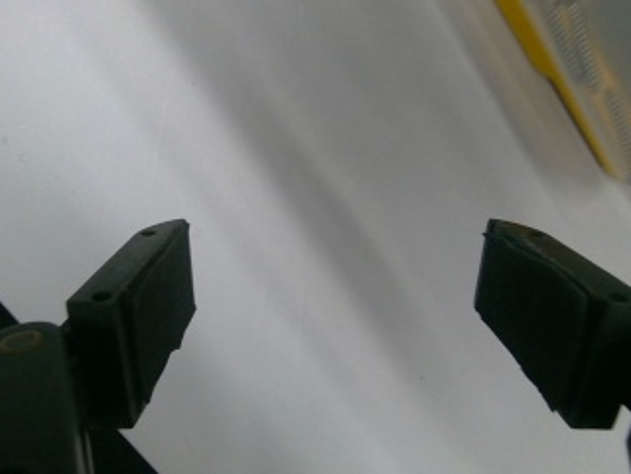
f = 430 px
Input: Depth of point [208, 320] from the viewer in cm?
Output: 22.8
Input: Depth of point [243, 370] from the viewer in cm?
Output: 23.4
Input: Depth of point [570, 196] from the viewer in cm?
Output: 23.9
Input: Depth of point [357, 28] from the viewer in cm?
Output: 21.4
Input: Depth of point [215, 309] from the viewer in cm?
Output: 22.8
Input: Depth of point [249, 297] from the viewer in cm?
Output: 22.9
Input: Tell me the distance from the camera to point [450, 338]. Use cm.
Output: 24.4
Input: What distance is there between point [249, 297] and point [208, 320] in cm?
Output: 2.6
